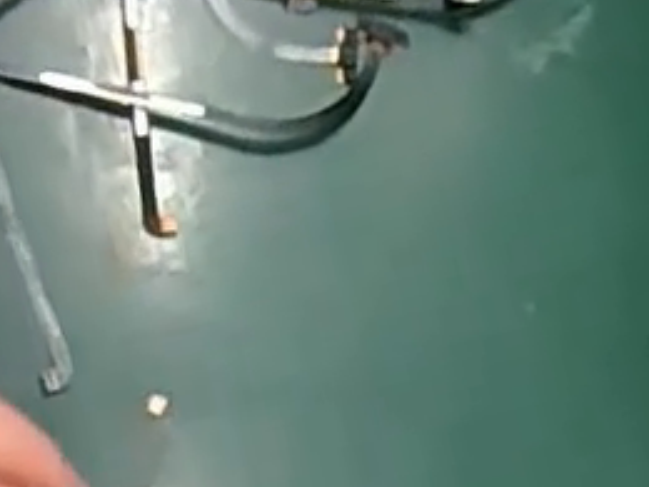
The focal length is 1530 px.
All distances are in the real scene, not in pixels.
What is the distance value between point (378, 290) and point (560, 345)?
3.6 cm

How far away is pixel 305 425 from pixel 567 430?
4.9cm

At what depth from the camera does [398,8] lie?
0.299 m

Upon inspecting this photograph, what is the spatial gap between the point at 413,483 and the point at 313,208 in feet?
0.177

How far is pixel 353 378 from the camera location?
28.3cm

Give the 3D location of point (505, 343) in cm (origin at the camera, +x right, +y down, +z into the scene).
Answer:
(3.4, 1.9, 29.0)

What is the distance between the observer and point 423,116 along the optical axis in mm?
294

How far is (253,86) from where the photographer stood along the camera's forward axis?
28.9cm

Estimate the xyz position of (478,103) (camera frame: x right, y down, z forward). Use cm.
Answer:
(2.9, -2.7, 29.6)

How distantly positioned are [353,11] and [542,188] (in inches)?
1.97

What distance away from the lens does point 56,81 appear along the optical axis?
0.284 m

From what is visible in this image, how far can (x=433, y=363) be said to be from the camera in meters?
0.287

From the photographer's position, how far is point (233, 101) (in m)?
0.286

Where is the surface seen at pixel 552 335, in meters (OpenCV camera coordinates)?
(0.043, 0.017, 0.291)

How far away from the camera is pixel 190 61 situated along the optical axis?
291 mm

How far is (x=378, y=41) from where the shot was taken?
29.8cm

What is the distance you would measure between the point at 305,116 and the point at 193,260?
0.035m
